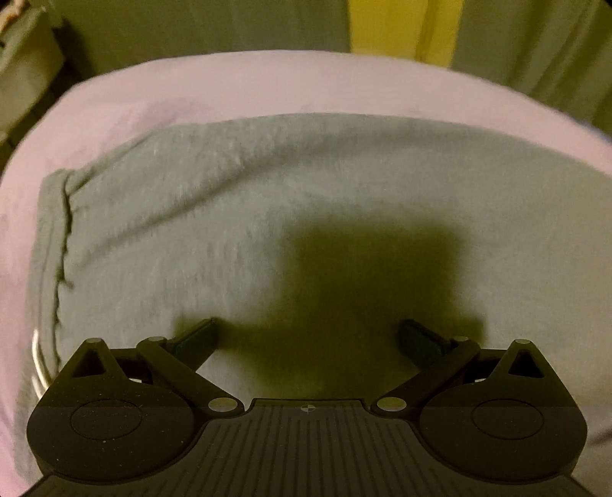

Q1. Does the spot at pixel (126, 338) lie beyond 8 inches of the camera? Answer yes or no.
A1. No.

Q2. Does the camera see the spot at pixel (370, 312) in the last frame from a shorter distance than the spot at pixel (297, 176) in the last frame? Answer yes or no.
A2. Yes.

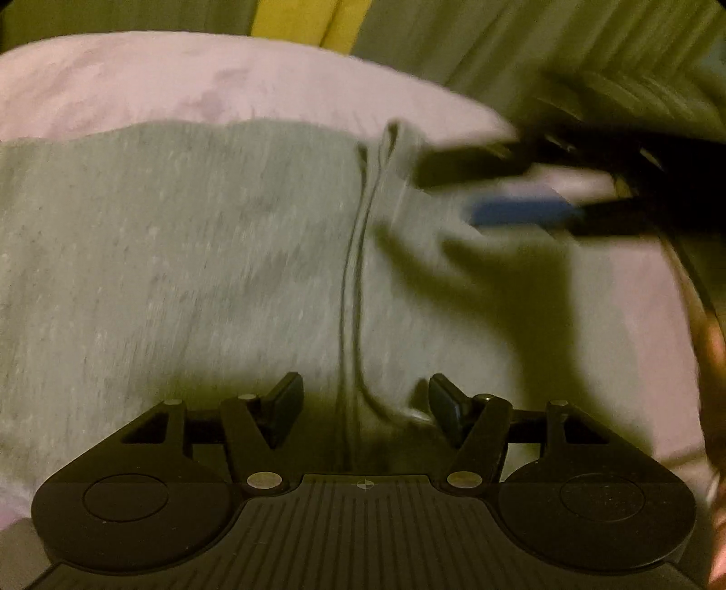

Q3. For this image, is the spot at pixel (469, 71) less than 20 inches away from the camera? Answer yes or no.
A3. No.

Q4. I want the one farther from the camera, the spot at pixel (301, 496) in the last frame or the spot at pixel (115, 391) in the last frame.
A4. The spot at pixel (115, 391) in the last frame.

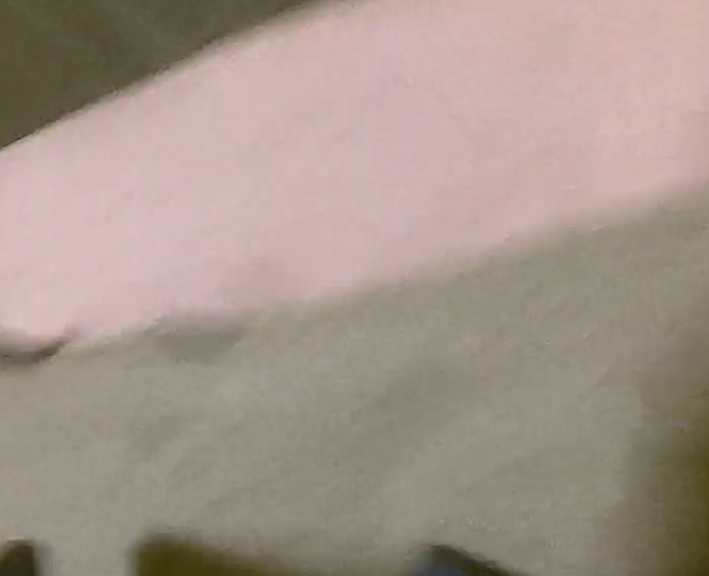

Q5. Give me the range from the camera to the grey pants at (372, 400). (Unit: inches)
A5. 6.4 inches.

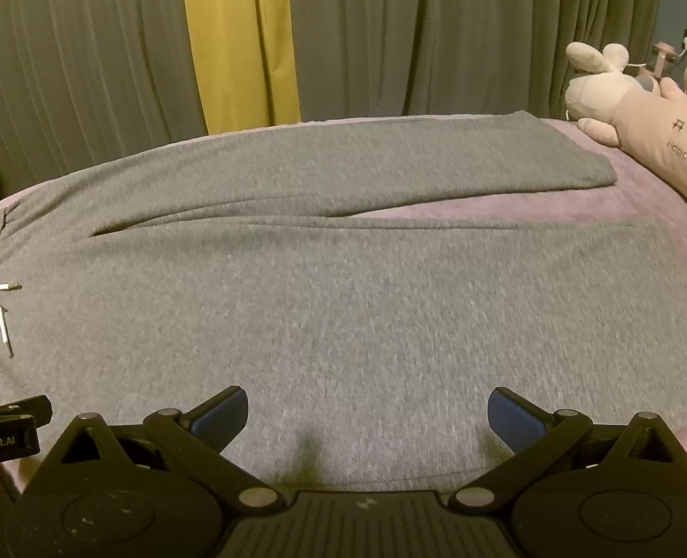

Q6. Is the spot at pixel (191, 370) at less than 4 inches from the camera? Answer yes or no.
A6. No.

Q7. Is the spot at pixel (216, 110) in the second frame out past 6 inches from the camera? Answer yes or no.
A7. Yes.

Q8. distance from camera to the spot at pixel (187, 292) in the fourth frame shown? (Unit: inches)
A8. 10.1 inches.

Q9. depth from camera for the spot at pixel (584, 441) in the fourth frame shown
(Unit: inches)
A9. 2.7 inches.

